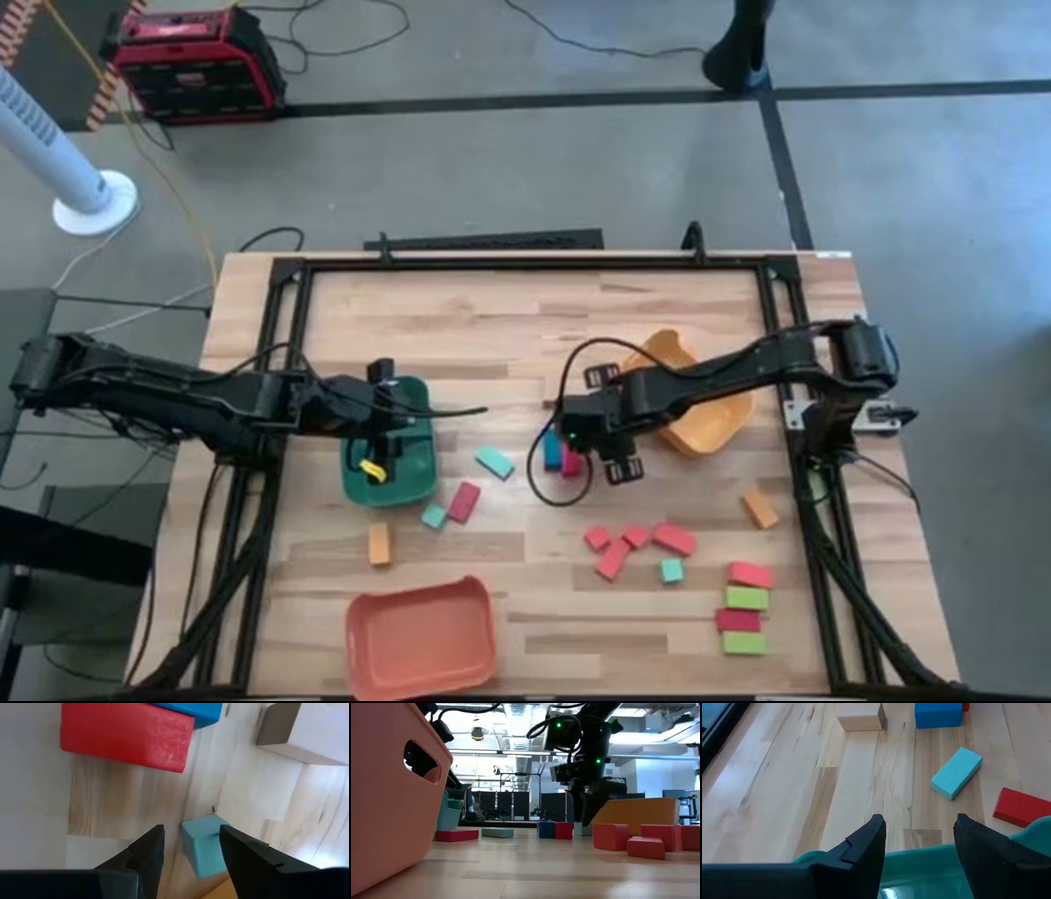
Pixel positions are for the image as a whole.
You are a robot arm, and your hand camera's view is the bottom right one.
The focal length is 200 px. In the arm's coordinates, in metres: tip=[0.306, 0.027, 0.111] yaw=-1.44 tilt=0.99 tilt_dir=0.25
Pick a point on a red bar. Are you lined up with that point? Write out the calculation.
Red bar: pixel (1028, 807)
Going straight down, the gripper lands at: (926, 855)
Gap right in the picture ~ 0.097 m
Gap up in the picture ~ 0.048 m
Picture right, in the arm's axes = (cos(yaw), sin(yaw)) = (cos(-1.44), sin(-1.44)) = (0.130, -0.991)
Picture up, in the arm's axes = (-sin(yaw), cos(yaw)) = (0.991, 0.130)
Move = gap right * picture right + gap up * picture up = 0.097 * (0.130, -0.991) + 0.048 * (0.991, 0.130) = (0.060, -0.090) m
Target = tip + move = (0.306, 0.027) + (0.060, -0.090) = (0.366, -0.063) m
Length of the move = sqrt(0.060**2 + (-0.090)**2) = 0.108 m
Lined up (within 0.02 m)? 0.108 >= 0.02, so no
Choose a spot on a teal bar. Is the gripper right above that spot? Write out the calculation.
Teal bar: pixel (956, 772)
Going straight down, the gripper lands at: (926, 855)
Gap right in the picture ~ 0.038 m
Gap up in the picture ~ 0.095 m
Picture right, in the arm's axes = (cos(yaw), sin(yaw)) = (cos(-1.44), sin(-1.44)) = (0.130, -0.991)
Picture up, in the arm's axes = (-sin(yaw), cos(yaw)) = (0.991, 0.130)
Move = gap right * picture right + gap up * picture up = 0.038 * (0.130, -0.991) + 0.095 * (0.991, 0.130) = (0.099, -0.025) m
Target = tip + move = (0.306, 0.027) + (0.099, -0.025) = (0.405, 0.002) m
Length of the move = sqrt(0.099**2 + (-0.025)**2) = 0.102 m
Lined up (within 0.02 m)? 0.102 >= 0.02, so no
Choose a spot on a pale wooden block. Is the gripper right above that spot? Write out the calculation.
Pale wooden block: pixel (861, 717)
Going straight down, the gripper lands at: (926, 855)
Gap right in the picture ~ -0.074 m
Gap up in the picture ~ 0.192 m
Picture right, in the arm's axes = (cos(yaw), sin(yaw)) = (cos(-1.44), sin(-1.44)) = (0.130, -0.991)
Picture up, in the arm's axes = (-sin(yaw), cos(yaw)) = (0.991, 0.130)
Move = gap right * picture right + gap up * picture up = -0.074 * (0.130, -0.991) + 0.192 * (0.991, 0.130) = (0.181, 0.098) m
Target = tip + move = (0.306, 0.027) + (0.181, 0.098) = (0.487, 0.125) m
Length of the move = sqrt(0.181**2 + 0.098**2) = 0.206 m
Lined up (within 0.02 m)? 0.206 >= 0.02, so no
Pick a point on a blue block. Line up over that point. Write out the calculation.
Blue block: pixel (939, 710)
Going straight down, the gripper lands at: (926, 855)
Gap right in the picture ~ 0.030 m
Gap up in the picture ~ 0.181 m
Picture right, in the arm's axes = (cos(yaw), sin(yaw)) = (cos(-1.44), sin(-1.44)) = (0.130, -0.991)
Picture up, in the arm's axes = (-sin(yaw), cos(yaw)) = (0.991, 0.130)
Move = gap right * picture right + gap up * picture up = 0.030 * (0.130, -0.991) + 0.181 * (0.991, 0.130) = (0.183, -0.006) m
Target = tip + move = (0.306, 0.027) + (0.183, -0.006) = (0.489, 0.021) m
Length of the move = sqrt(0.183**2 + (-0.006)**2) = 0.183 m
Lined up already (within 0.02 m)? 0.183 >= 0.02, so no
